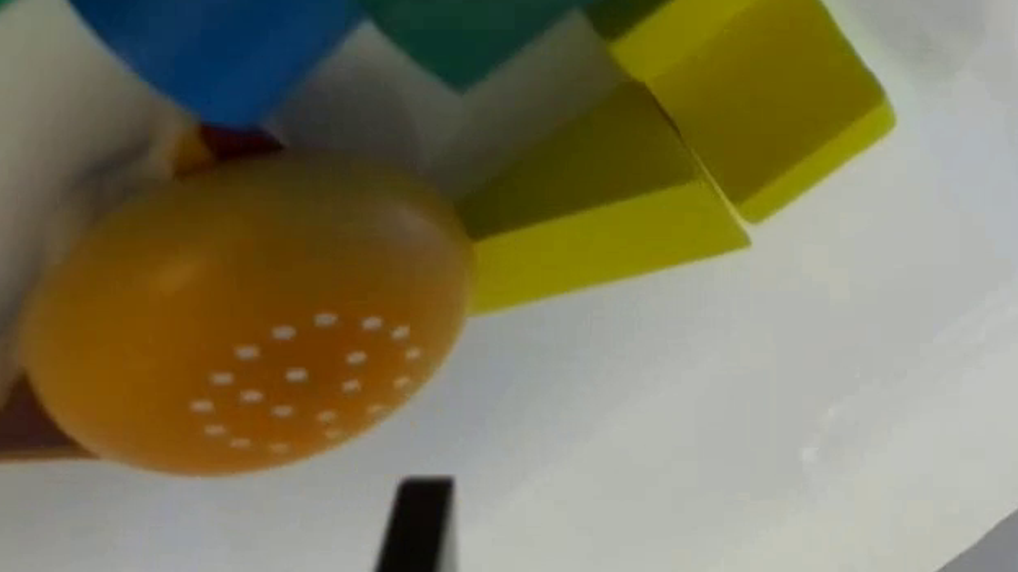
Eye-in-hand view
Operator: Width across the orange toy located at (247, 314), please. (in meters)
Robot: I'd say 0.070 meters.
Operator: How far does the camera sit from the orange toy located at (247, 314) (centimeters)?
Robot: Close to 17.2 centimeters.
